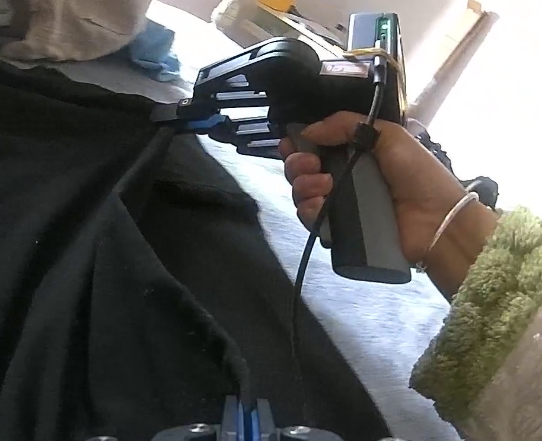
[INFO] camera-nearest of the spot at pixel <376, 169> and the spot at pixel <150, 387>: spot at pixel <150, 387>
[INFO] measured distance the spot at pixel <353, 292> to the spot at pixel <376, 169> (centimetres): 13.1
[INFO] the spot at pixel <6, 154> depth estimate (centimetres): 24.6
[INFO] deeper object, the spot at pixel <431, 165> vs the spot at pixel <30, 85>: spot at pixel <30, 85>
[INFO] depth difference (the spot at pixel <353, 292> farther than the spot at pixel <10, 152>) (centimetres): 10.5
